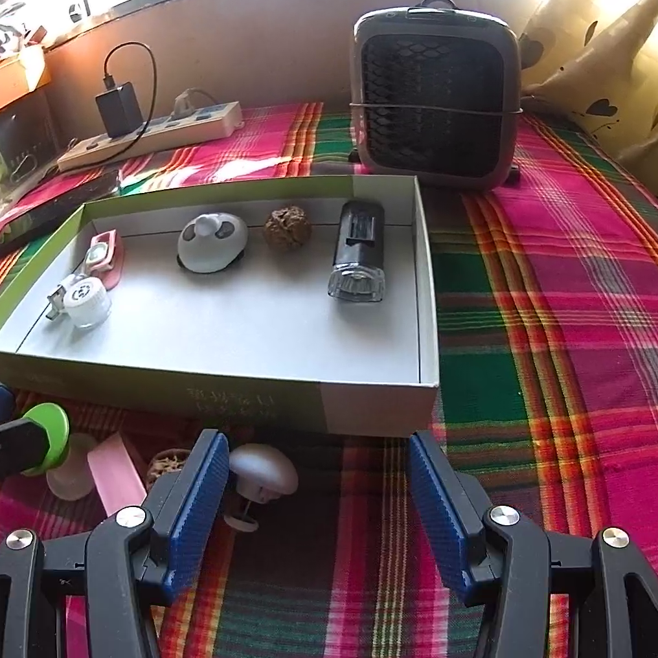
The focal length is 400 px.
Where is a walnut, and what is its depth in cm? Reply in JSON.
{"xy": [289, 229], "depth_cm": 21.4}
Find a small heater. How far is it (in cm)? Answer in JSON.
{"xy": [436, 77], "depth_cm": 20.6}
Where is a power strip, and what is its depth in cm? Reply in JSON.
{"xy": [217, 121], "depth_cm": 38.8}
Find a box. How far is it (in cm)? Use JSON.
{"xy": [252, 343], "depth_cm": 18.7}
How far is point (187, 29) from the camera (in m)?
0.428
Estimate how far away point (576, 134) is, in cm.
36.7
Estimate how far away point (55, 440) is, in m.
0.128
